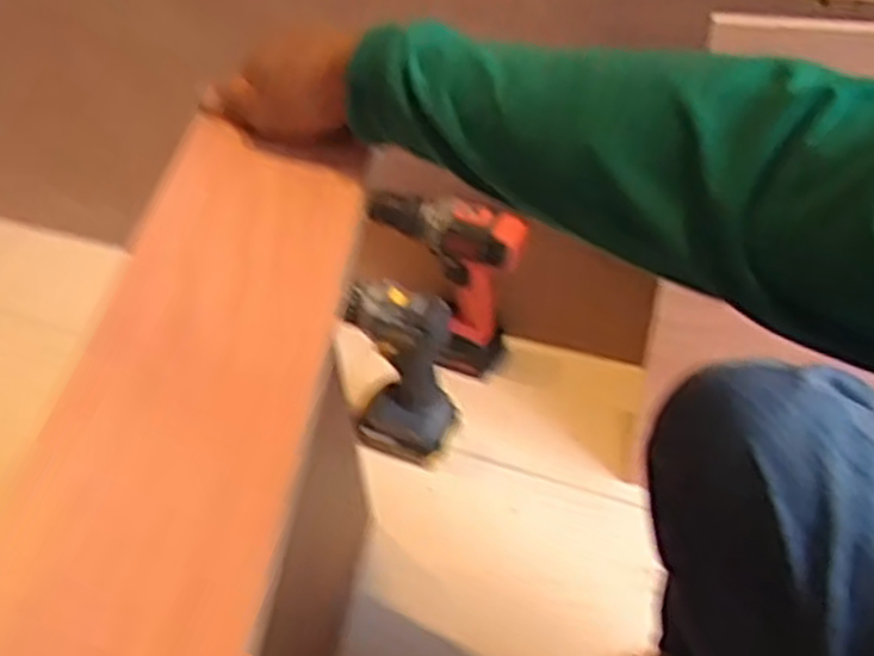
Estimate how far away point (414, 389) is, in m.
0.961
